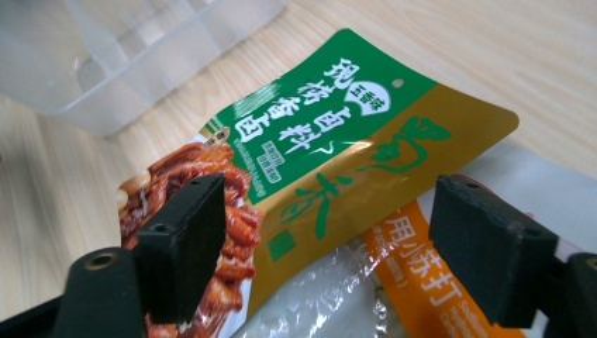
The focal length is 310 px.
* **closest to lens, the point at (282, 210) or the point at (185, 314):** the point at (185, 314)
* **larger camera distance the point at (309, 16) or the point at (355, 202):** the point at (309, 16)
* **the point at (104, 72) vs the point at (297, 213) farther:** the point at (104, 72)
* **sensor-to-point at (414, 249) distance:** 0.152 metres
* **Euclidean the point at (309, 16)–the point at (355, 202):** 0.198 metres
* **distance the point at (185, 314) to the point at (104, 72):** 0.330 metres
